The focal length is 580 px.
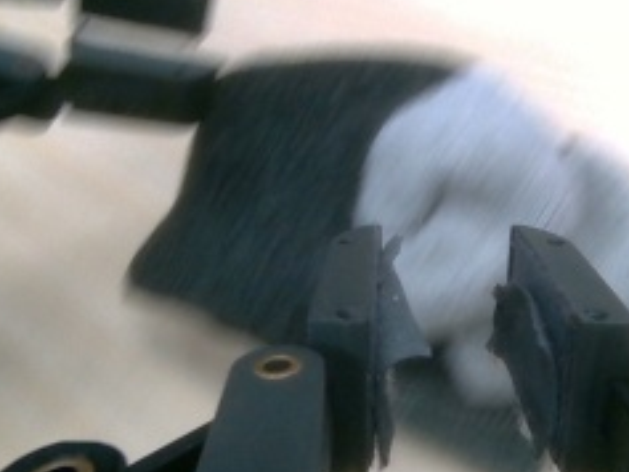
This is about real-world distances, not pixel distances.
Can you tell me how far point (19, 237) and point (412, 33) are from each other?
0.697ft

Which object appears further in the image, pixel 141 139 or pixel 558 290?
pixel 141 139

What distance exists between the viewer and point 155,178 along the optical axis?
284 mm

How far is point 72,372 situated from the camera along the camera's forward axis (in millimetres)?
240

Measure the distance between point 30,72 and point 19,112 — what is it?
1.1 centimetres

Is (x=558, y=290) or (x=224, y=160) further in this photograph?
(x=224, y=160)

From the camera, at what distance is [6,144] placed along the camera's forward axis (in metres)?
0.34

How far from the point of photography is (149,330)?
24.0 cm

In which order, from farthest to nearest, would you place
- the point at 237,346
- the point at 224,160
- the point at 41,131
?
the point at 41,131
the point at 237,346
the point at 224,160

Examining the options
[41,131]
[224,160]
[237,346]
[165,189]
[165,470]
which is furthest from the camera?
[41,131]

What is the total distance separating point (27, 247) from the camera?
0.940ft

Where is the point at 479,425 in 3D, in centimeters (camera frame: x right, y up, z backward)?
(5.2, -6.0, -17.8)

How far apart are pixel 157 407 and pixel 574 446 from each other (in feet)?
0.58

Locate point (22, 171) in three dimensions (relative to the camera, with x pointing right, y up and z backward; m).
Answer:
(-0.149, 0.034, -0.319)

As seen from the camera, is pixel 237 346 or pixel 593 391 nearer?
pixel 593 391

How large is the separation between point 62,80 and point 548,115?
17.9cm

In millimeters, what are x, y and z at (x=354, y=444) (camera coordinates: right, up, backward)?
(5, -27, -74)

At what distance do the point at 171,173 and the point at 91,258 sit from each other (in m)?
0.05

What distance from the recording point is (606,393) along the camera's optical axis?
0.227ft

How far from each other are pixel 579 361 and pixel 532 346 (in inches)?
0.51

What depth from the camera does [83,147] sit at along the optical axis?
12.36 inches

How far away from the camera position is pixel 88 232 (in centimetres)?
27.9

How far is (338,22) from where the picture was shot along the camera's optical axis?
0.30 meters
